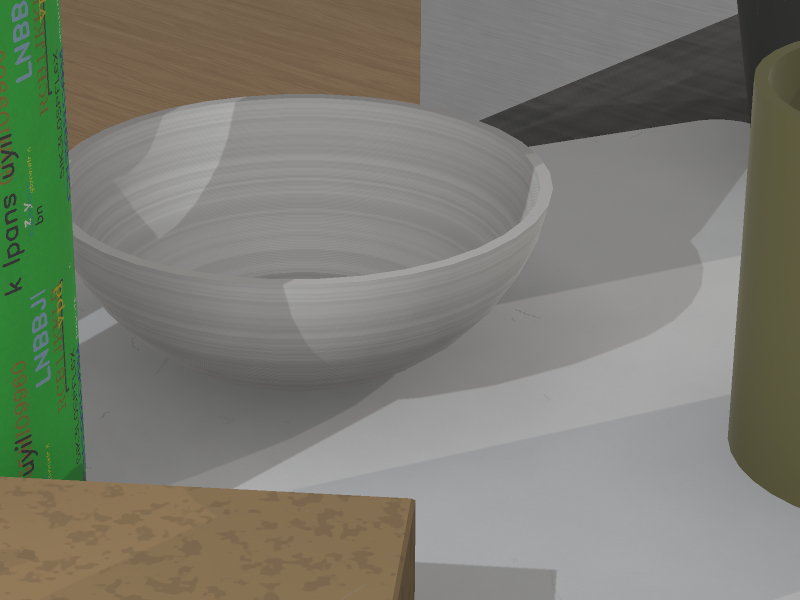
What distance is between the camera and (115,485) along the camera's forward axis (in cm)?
45.0

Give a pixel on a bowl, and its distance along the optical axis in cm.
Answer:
(303, 222), 61.4 cm

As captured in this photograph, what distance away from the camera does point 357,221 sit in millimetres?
612

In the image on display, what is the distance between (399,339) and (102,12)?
321.7 cm

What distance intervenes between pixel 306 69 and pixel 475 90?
1.159 meters

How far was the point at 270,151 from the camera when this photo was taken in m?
0.615

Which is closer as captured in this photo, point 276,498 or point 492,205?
point 276,498

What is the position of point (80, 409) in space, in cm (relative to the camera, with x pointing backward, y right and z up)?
(-48.2, -6.5, -2.2)

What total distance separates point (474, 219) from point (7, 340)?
0.572ft

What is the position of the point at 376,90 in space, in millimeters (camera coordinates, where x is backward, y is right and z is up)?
(-3364, -33, 298)

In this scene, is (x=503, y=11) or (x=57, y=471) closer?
(x=57, y=471)

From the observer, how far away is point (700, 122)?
0.722 m

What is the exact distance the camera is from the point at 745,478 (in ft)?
1.707

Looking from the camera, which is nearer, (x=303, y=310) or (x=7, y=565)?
(x=7, y=565)

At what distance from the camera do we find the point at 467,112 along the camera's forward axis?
7.636 feet

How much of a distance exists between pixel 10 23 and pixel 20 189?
32 mm

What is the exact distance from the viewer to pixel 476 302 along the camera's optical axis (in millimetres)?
536

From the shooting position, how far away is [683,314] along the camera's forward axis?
1.959 ft
